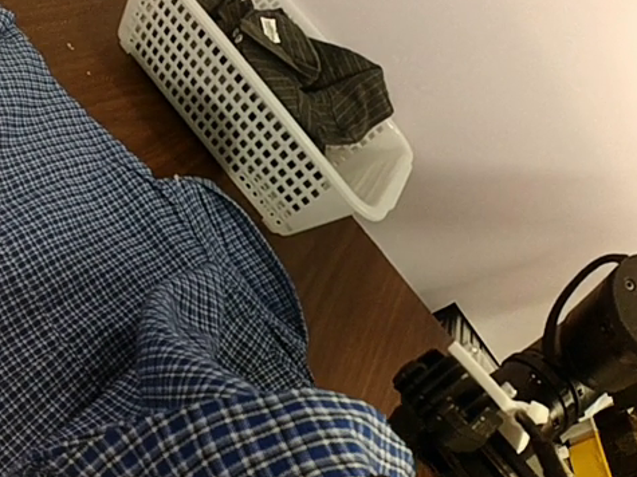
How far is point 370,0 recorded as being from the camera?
522 millimetres

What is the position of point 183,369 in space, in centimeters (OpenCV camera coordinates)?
(-5.2, 4.9, 16.1)

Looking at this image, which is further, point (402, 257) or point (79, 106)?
point (402, 257)

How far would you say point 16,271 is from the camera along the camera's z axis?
221mm

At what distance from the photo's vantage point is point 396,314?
54.8 centimetres

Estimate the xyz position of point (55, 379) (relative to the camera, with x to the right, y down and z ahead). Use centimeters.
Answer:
(-14.6, 7.5, 21.2)

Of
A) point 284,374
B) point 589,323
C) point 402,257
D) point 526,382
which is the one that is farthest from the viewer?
point 402,257

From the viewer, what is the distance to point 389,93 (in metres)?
0.574

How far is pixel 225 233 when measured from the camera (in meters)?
0.381

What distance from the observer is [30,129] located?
0.278 metres

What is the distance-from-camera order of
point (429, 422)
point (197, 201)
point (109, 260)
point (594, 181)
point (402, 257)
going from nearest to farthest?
point (429, 422) < point (109, 260) < point (197, 201) < point (594, 181) < point (402, 257)

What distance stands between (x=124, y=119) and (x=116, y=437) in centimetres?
29.8

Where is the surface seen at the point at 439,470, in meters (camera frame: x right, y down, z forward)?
(0.059, 0.117, 0.200)

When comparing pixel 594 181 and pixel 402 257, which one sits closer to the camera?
pixel 594 181

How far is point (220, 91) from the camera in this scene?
365 mm

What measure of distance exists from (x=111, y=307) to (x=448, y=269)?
0.529 m

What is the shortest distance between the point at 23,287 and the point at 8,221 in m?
0.044

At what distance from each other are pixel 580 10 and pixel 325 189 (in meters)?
0.400

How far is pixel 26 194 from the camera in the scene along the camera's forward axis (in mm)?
253

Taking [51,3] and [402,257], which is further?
[402,257]

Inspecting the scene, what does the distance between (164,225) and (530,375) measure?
0.865 feet

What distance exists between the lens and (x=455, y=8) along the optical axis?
0.494 metres

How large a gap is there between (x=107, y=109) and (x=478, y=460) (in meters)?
0.374
